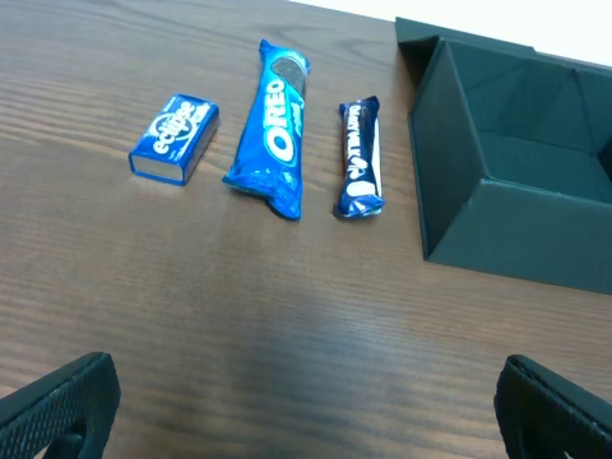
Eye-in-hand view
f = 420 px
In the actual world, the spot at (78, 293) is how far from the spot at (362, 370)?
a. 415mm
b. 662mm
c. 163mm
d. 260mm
c
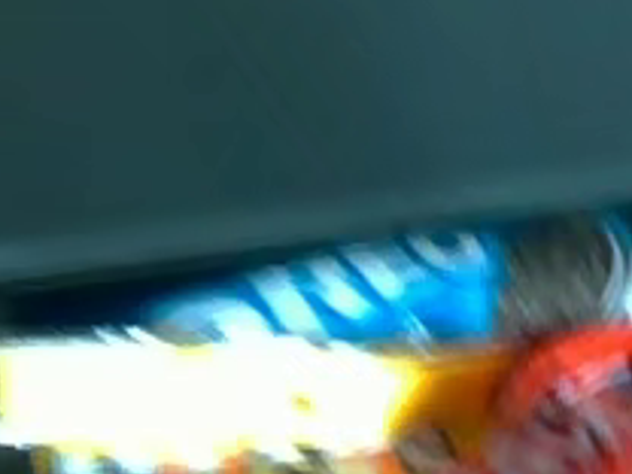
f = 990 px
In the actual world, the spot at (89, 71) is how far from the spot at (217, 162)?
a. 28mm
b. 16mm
a
